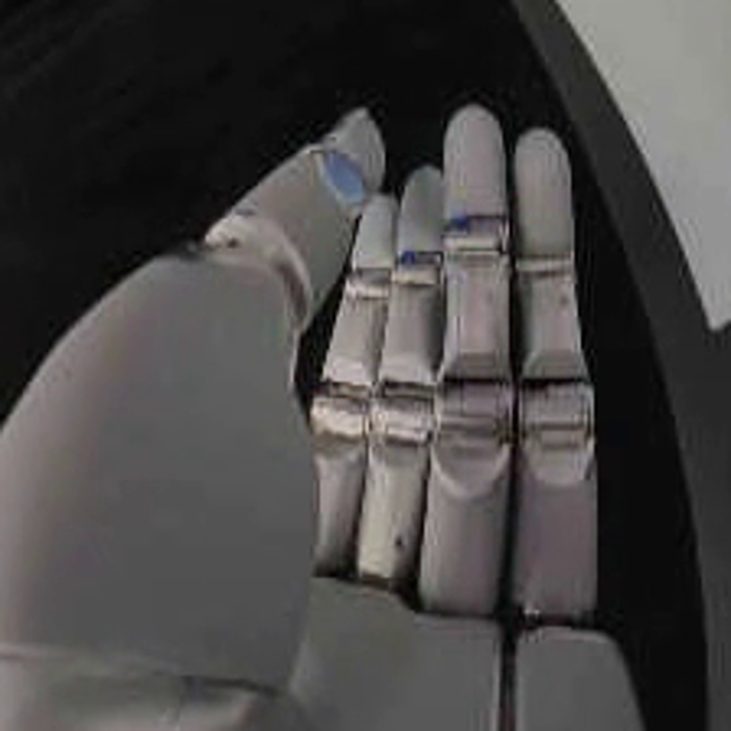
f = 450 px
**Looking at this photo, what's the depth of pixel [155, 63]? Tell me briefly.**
The estimated depth of pixel [155, 63] from the camera is 84.5 centimeters.

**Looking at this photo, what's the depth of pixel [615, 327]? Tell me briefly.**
The estimated depth of pixel [615, 327] from the camera is 49.7 centimeters.

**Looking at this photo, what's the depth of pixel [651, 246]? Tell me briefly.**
The estimated depth of pixel [651, 246] from the camera is 20.7 centimeters.

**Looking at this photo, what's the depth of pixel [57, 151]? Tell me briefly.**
The estimated depth of pixel [57, 151] from the camera is 87.2 centimeters.

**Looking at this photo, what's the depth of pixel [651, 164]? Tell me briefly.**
The estimated depth of pixel [651, 164] from the camera is 17.4 centimeters.

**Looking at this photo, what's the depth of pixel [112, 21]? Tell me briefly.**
The estimated depth of pixel [112, 21] from the camera is 90.4 centimeters.

